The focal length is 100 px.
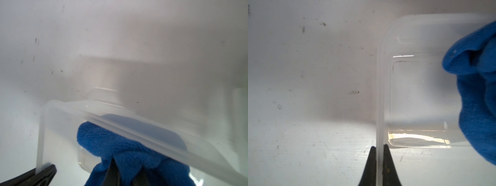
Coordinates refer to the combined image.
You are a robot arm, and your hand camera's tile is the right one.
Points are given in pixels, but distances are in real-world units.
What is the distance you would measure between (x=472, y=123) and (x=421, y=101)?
5.7 centimetres

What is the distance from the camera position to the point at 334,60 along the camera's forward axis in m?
0.134

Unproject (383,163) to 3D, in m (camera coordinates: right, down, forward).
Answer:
(0.008, 0.046, 0.073)

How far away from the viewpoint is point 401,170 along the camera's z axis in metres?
0.141

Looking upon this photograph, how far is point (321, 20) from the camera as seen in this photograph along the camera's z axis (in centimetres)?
13.1

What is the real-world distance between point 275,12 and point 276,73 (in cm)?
6.8

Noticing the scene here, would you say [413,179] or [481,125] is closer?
[481,125]

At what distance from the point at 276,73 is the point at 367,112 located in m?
0.121

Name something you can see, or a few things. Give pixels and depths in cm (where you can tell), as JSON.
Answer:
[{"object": "translucent round-cornered plastic tub", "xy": [422, 96], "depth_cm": 13.0}, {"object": "lunch box", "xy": [380, 96]}]

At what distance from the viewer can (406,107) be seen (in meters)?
0.132

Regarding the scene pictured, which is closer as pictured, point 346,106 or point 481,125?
point 481,125

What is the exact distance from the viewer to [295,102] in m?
0.136

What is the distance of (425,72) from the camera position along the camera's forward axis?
129mm

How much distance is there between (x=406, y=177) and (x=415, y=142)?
50mm

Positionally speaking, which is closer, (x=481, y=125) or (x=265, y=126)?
(x=481, y=125)

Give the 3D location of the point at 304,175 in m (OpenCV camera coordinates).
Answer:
(-0.088, 0.102, 0.143)

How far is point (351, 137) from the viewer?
141 mm

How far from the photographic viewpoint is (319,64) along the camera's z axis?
13.4 centimetres
